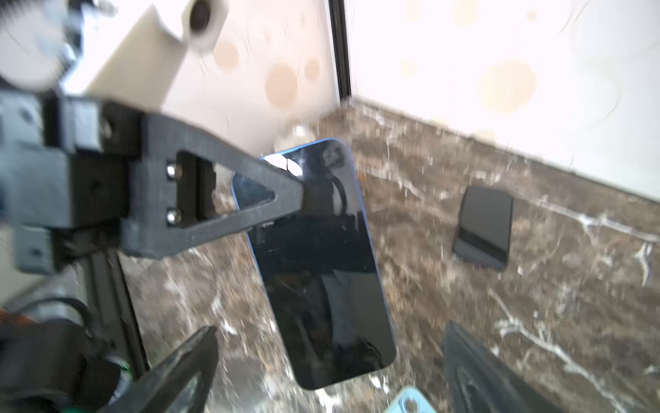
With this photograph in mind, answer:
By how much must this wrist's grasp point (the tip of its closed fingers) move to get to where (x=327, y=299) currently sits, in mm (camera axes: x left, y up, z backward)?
(1, -5, -50)

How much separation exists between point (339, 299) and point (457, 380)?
0.243 feet

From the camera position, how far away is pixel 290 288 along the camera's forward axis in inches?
5.62

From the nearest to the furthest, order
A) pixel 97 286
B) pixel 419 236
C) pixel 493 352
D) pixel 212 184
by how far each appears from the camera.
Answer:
1. pixel 212 184
2. pixel 493 352
3. pixel 419 236
4. pixel 97 286

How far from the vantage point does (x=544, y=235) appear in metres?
0.363

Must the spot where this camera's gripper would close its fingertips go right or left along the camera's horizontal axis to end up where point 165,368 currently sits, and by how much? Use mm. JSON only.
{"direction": "left", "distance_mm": 49}

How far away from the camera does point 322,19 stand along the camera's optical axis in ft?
2.056

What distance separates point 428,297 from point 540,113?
41.1cm

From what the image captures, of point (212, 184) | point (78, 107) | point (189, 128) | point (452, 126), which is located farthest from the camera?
point (452, 126)

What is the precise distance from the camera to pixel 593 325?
0.282 m

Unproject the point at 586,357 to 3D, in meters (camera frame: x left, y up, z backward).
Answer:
(-0.295, -0.164, -0.265)

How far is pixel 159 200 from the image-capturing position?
0.107 meters

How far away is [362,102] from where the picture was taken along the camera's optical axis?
71.3 centimetres

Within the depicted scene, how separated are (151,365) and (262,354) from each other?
166 mm

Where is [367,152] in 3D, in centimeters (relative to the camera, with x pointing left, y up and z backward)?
(-9.0, 11.7, -55.6)

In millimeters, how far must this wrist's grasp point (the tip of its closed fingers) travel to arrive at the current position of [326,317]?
54

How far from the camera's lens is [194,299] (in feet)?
1.260

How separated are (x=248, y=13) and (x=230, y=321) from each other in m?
0.576

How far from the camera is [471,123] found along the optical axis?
0.549m

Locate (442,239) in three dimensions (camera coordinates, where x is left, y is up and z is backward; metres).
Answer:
(-0.187, -0.054, -0.385)

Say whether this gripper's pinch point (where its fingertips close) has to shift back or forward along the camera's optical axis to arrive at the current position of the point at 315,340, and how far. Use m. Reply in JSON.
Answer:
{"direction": "forward", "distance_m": 0.054}

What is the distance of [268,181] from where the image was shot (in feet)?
0.400

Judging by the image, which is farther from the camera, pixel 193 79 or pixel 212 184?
pixel 193 79

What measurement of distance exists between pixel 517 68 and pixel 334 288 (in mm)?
539

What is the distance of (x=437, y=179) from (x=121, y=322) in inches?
23.83

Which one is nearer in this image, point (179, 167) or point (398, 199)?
point (179, 167)

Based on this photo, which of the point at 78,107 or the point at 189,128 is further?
the point at 189,128
